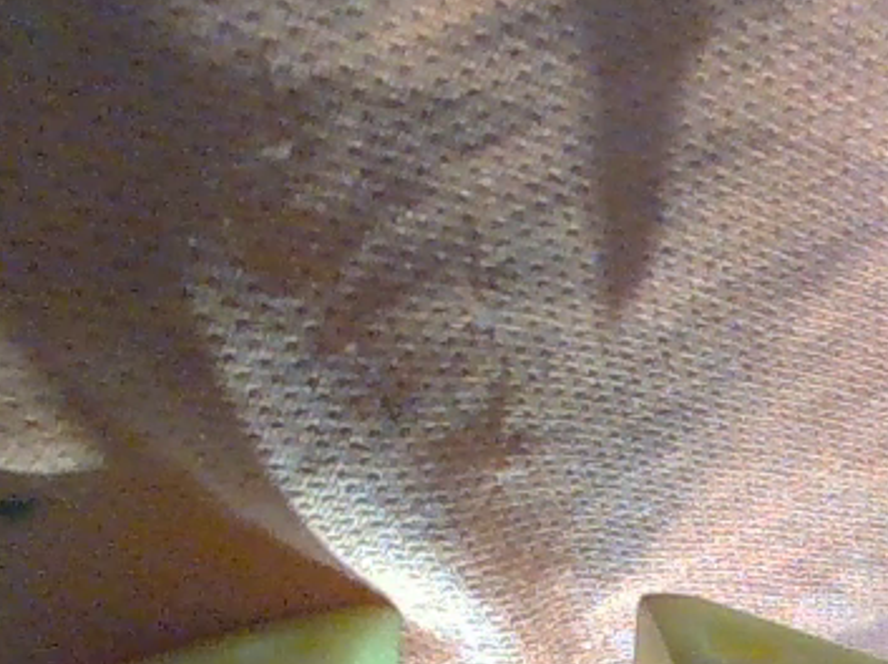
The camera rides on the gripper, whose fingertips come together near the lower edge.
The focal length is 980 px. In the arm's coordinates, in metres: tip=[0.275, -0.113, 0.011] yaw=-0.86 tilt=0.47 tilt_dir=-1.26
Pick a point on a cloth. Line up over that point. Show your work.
Cloth: at (514, 438)
Going straight down, the gripper lands at: (492, 624)
Error right in the picture ~ 0.002 m
Error up in the picture ~ 0.025 m
Picture right, in the arm's axes = (cos(yaw), sin(yaw)) = (cos(-0.86), sin(-0.86)) = (0.652, -0.758)
Picture up, in the arm's axes = (-sin(yaw), cos(yaw)) = (0.758, 0.652)
Move = error right * picture right + error up * picture up = 0.002 * (0.652, -0.758) + 0.025 * (0.758, 0.652) = (0.020, 0.015) m
Goal = tip + move = (0.275, -0.113) + (0.020, 0.015) = (0.295, -0.098) m
Distance to move = sqrt(0.020**2 + 0.015**2) = 0.025 m
Lined up already (within 0.02 m)? 0.025 >= 0.02, so no
